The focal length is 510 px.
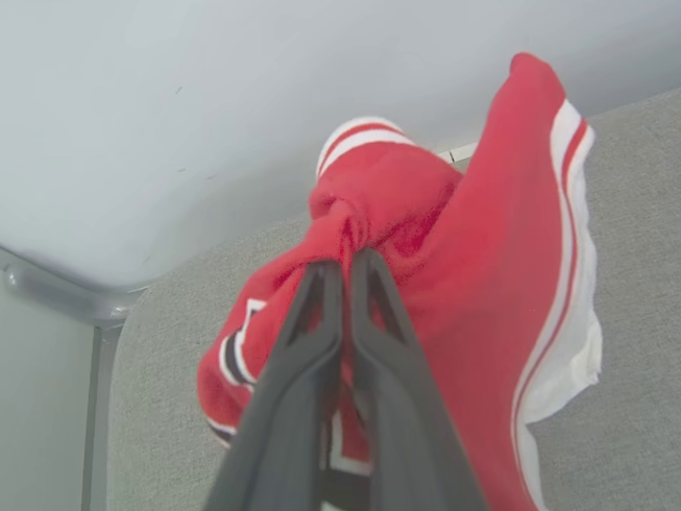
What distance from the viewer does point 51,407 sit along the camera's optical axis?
27.48 inches

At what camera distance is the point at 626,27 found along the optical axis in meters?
0.495

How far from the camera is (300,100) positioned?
1.736ft

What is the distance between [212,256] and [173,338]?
0.082 metres

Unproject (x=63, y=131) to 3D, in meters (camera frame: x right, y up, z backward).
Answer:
(-0.283, 0.127, -0.525)

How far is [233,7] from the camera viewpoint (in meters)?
0.427

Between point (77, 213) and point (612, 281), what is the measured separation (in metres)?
0.601

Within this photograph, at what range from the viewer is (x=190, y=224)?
2.293 feet

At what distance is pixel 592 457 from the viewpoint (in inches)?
11.57

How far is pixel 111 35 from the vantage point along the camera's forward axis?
0.436 m

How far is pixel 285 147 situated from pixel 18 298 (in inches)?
16.56

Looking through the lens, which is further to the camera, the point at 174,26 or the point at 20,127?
the point at 20,127

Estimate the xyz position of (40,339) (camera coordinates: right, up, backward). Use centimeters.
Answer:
(-40.6, -11.3, -71.0)

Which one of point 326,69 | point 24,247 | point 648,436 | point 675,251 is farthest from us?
point 24,247

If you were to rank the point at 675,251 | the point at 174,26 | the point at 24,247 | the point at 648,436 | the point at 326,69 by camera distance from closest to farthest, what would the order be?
the point at 648,436
the point at 675,251
the point at 174,26
the point at 326,69
the point at 24,247

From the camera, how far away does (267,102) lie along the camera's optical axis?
1.727ft

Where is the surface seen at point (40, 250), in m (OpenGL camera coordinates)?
(-0.406, 0.007, -0.705)

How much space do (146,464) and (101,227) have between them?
1.257ft

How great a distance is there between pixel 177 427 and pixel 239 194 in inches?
13.12

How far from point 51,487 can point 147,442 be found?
0.373 metres

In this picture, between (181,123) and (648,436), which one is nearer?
(648,436)

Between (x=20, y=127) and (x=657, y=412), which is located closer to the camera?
(x=657, y=412)

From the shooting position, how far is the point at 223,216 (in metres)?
0.693
